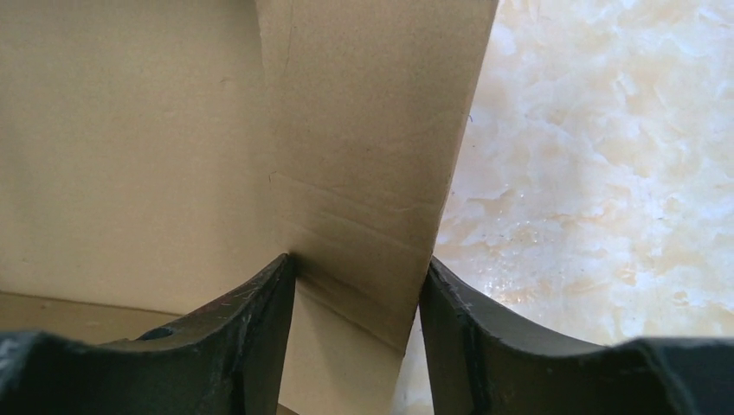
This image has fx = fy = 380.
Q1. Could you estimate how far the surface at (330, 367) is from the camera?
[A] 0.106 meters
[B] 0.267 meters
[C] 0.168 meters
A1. C

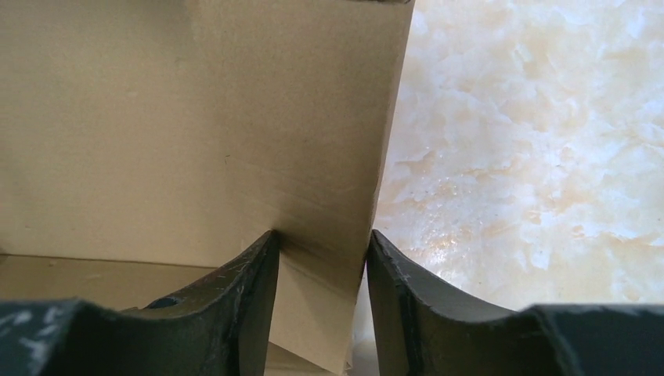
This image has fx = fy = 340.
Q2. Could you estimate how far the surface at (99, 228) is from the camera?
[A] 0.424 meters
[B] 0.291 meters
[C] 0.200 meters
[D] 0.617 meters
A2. C

